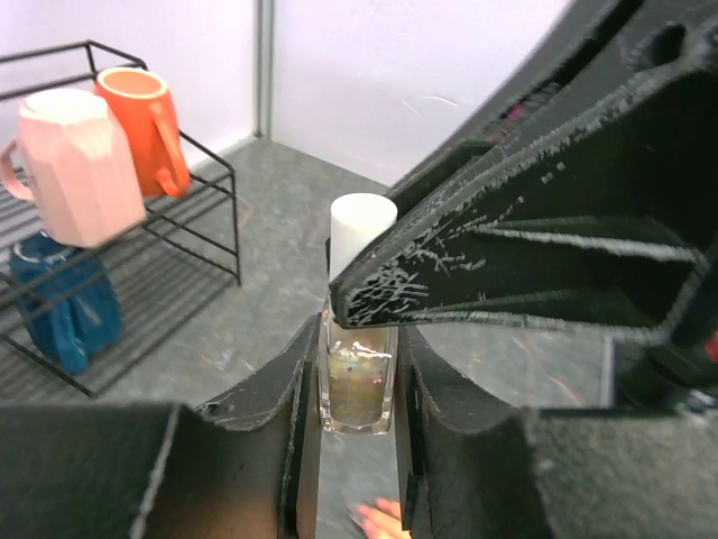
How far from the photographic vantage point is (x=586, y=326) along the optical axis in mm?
107

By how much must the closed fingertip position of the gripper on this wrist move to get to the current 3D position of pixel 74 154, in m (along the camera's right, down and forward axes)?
(-0.222, -0.108, 0.185)

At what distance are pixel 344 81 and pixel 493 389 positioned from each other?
0.596 m

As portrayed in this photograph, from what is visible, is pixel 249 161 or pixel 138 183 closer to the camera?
pixel 138 183

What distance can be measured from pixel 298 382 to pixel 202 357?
0.430 meters

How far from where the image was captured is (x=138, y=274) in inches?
21.96

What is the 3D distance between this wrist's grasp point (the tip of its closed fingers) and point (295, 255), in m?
0.499

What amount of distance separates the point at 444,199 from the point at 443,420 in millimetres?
47

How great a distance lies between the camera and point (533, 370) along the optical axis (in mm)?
546

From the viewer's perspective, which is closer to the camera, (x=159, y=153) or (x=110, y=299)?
(x=159, y=153)

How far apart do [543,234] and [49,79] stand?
635 millimetres

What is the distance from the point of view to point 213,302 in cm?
54.6

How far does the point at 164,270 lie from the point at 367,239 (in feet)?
1.770

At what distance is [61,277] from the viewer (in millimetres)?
387

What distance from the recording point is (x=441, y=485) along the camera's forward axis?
0.061 metres

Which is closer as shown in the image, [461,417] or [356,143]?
[461,417]

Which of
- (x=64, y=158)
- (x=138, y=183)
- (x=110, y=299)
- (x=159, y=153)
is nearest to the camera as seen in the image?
(x=64, y=158)

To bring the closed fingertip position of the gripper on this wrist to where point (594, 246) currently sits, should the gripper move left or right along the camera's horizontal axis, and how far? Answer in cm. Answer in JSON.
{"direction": "right", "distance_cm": 5.2}

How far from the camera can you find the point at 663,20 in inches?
2.99

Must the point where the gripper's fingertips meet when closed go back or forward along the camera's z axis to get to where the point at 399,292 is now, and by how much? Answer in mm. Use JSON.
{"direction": "back", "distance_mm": 46}

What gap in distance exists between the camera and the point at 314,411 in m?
0.105

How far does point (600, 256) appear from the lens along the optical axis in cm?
9.8

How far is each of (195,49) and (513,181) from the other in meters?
0.762

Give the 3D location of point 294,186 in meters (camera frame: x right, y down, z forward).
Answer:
(-0.125, -0.148, 0.774)

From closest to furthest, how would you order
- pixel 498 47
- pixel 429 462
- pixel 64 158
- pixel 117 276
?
pixel 429 462, pixel 64 158, pixel 117 276, pixel 498 47

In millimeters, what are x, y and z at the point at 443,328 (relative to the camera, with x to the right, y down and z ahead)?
(102, 75, 575)

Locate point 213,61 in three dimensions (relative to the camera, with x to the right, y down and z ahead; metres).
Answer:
(-0.259, -0.358, 0.744)
